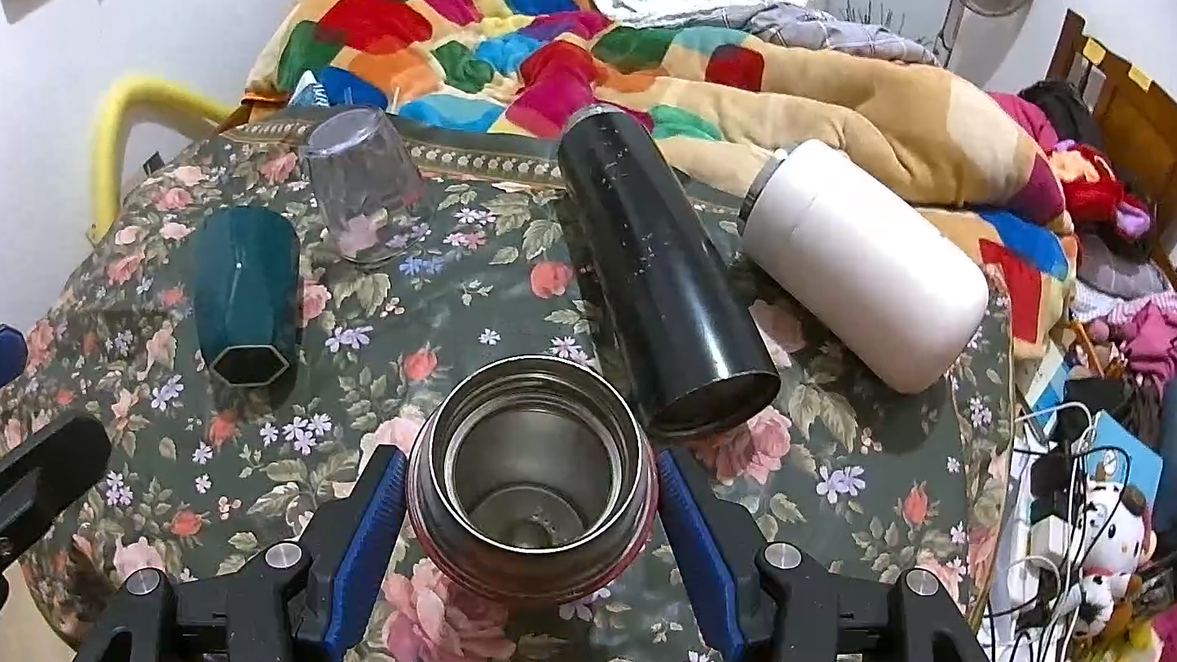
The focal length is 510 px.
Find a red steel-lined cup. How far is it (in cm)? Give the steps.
Pixel: (535, 495)
Edge pixels: (409, 480), (656, 480)
Size in the image = 656 - 409 = 247 px
Actual size ≈ 5.3 cm
Distance = focal length · actual size / size in the image = 510 · 5.3 / 247 = 10.9 cm
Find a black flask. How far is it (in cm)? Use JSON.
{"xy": [665, 283], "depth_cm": 20.5}
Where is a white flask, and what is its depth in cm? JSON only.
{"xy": [869, 267], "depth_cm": 19.5}
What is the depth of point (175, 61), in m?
0.992
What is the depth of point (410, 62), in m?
0.589
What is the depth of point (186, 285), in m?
0.349
